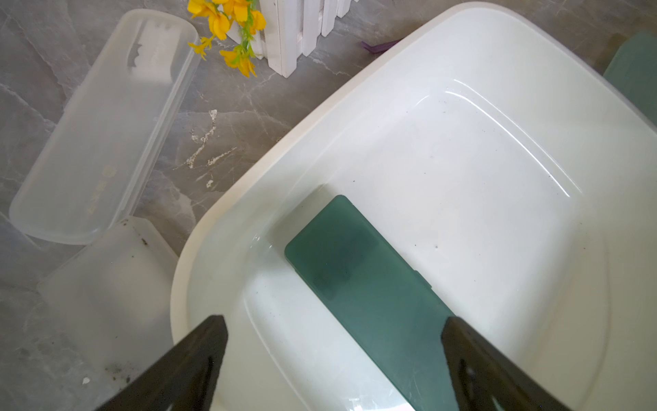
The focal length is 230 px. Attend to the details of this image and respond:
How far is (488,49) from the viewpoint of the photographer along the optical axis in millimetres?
230

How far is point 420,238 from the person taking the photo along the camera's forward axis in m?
0.223

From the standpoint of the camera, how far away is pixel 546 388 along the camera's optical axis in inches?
7.63

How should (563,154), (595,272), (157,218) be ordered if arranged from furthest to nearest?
(563,154)
(595,272)
(157,218)

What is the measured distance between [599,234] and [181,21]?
481 mm

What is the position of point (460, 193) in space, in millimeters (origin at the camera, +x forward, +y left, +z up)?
(241, -136, 5)

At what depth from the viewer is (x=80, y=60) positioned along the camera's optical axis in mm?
225

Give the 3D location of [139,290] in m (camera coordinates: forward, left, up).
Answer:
(0.162, 0.135, -0.061)

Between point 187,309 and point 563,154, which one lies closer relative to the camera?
point 187,309

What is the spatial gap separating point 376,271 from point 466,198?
0.425 feet

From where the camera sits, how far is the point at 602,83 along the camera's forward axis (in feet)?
0.666

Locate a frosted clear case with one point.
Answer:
(104, 124)

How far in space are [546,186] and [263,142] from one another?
31.1 centimetres

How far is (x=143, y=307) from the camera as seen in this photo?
0.524 feet

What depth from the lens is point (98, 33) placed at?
0.771 ft

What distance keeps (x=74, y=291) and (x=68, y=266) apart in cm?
1.7

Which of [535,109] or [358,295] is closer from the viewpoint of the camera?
[358,295]

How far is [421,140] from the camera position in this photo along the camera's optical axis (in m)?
0.250
